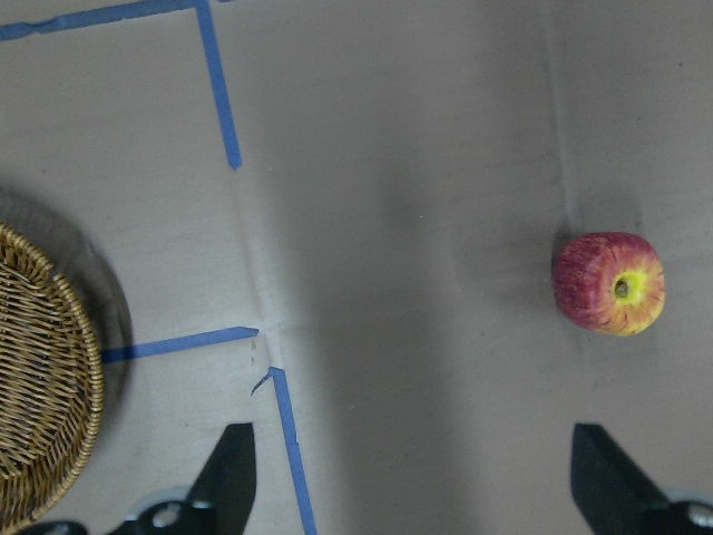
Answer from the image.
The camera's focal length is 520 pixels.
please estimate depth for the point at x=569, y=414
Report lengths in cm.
From the viewpoint of this photo, the point at x=569, y=414 is 41.9 cm away.
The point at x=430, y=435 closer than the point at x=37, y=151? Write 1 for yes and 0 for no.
0
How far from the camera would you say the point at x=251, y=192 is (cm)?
Seen from the camera, the point at x=251, y=192 lies at a depth of 37.1 cm.
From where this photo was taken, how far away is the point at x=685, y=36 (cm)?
Along the camera's viewing axis, the point at x=685, y=36 is 36.6 cm out.
